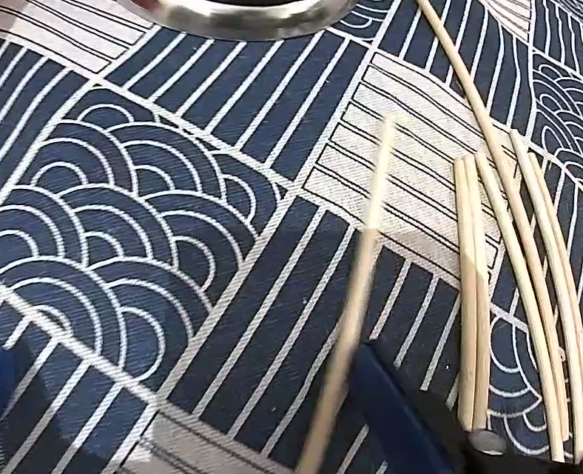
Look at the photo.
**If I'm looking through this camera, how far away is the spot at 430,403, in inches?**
Its depth is about 3.5 in.

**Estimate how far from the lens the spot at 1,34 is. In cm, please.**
13.8 cm, roughly.

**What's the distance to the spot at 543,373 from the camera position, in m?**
Its depth is about 0.137 m.

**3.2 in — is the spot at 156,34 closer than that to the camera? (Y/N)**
N

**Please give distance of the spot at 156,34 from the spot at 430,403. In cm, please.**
Roughly 15.0 cm in a straight line.

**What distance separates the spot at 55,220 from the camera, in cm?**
About 12.0 cm from the camera.

